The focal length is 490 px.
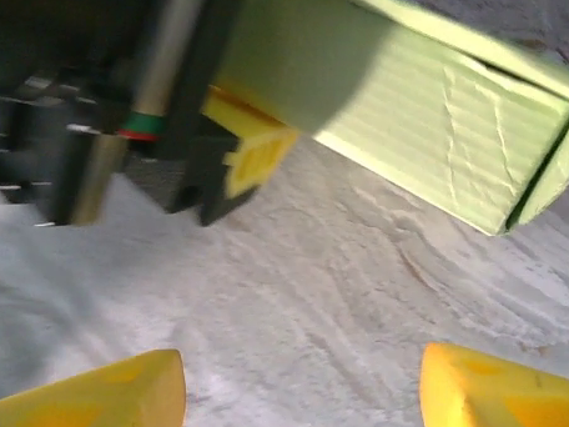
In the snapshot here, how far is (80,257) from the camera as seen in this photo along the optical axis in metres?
0.27

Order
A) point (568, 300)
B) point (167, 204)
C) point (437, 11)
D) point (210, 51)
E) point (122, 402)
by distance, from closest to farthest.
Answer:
point (122, 402) → point (210, 51) → point (167, 204) → point (568, 300) → point (437, 11)

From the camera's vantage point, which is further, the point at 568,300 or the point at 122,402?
the point at 568,300

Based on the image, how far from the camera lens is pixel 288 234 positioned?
0.801ft

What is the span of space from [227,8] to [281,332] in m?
0.18

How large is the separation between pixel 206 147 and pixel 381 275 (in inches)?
5.63

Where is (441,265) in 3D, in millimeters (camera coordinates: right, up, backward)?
(73, -24, -226)

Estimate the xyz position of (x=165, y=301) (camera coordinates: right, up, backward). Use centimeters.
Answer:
(-6.2, -4.5, -25.7)

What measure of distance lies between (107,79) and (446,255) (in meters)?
0.18

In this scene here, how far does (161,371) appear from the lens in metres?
0.08

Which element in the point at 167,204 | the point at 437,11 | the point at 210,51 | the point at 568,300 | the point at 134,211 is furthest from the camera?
the point at 134,211

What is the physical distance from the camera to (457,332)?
0.22 m

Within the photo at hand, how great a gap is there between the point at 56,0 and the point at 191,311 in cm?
19.8

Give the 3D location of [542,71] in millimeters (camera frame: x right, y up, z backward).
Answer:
(53, 29, -97)

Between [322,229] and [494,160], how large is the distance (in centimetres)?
13.5

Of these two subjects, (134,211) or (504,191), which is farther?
(134,211)

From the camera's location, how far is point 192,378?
251mm

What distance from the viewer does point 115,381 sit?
0.262 feet

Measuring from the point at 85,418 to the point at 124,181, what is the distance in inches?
8.20

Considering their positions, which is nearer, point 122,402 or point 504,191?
point 122,402

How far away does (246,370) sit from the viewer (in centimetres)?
24.4

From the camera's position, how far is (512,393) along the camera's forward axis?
7.2cm

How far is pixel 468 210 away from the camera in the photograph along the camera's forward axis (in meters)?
0.12
